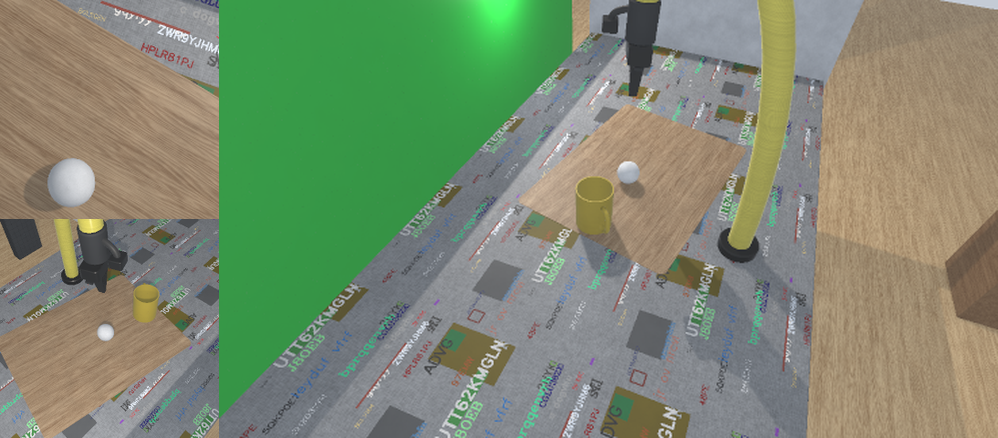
From where the picture was taken, the ball at pixel <71, 182> is about 306 millimeters away.
The distance from the spot at <26, 23> to the ball at pixel <71, 182> is 217 millimeters.
The distance from the camera to the spot at <6, 54> is 368 millimeters.
The distance from the camera to the spot at <26, 23> is 372 millimeters.
The z-distance from the camera to the spot at <158, 106> is 372 millimeters.
Taking depth into account, the spot at <6, 54> and the spot at <208, 116> are 276 millimeters apart.
The estimated depth of the spot at <208, 116> from the camera is 373 millimeters.
